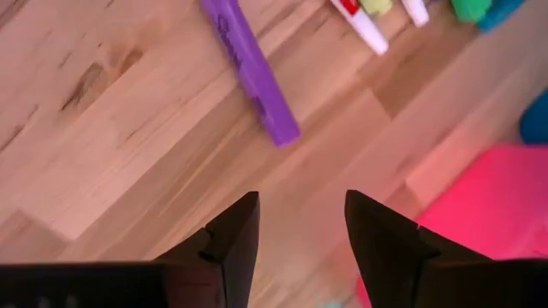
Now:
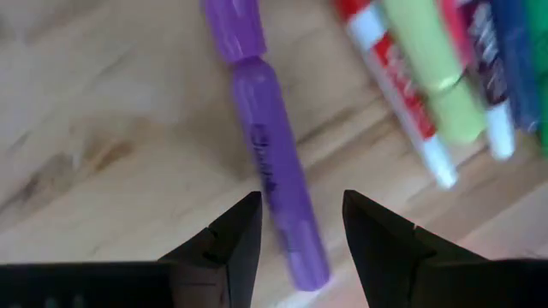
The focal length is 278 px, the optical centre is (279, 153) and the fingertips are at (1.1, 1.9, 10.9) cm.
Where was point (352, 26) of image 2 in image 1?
out of view
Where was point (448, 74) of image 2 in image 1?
out of view
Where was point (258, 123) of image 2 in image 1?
[220, 13]
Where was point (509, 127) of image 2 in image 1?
[423, 0]
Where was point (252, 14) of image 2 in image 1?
out of view
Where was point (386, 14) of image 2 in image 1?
out of view
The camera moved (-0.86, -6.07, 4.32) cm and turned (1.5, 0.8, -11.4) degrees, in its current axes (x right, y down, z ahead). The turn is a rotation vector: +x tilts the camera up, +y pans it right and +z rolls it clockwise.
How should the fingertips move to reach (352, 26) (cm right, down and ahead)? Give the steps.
Match in image 1: out of view, so can't triangulate
Depth: about 10.1 cm
Right of the camera = (x - centre x) * depth / focal length = (352 - 279) * 10.1 / 278 = 2.7 cm
Down from the camera = (y - centre y) * depth / focal length = (26 - 153) * 10.1 / 278 = -4.6 cm
Offset = (right, down, depth) - fingertips = (2.7, -4.6, 10.1) - (1.1, 1.9, 10.9) = (1.6, -6.5, -0.8) cm
Between the fingers? no
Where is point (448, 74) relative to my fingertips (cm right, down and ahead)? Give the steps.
Match in image 1: out of view, so can't triangulate
Depth: about 11.2 cm
Right of the camera = (x - centre x) * depth / focal length = (448 - 279) * 11.2 / 278 = 6.8 cm
Down from the camera = (y - centre y) * depth / focal length = (74 - 153) * 11.2 / 278 = -3.2 cm
Offset = (right, down, depth) - fingertips = (6.8, -3.2, 11.2) - (1.1, 1.9, 10.9) = (5.7, -5.1, 0.3) cm
Between the fingers? no
